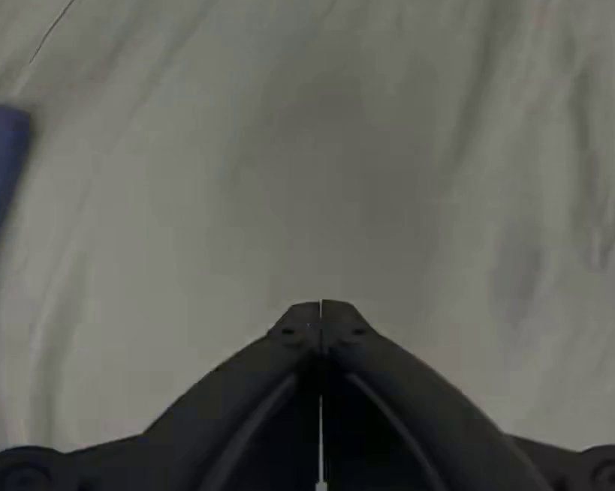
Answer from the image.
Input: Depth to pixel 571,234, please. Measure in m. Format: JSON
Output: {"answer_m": 0.155}
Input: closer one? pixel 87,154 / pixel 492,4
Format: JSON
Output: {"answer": "pixel 492,4"}
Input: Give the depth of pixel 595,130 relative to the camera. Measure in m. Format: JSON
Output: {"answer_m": 0.157}
